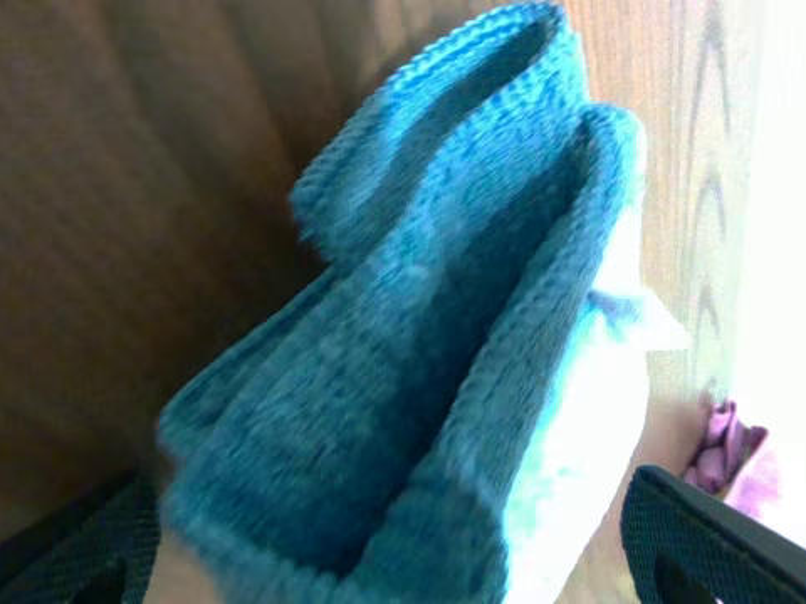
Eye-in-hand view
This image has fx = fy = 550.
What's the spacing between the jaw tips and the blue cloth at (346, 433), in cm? 1.8
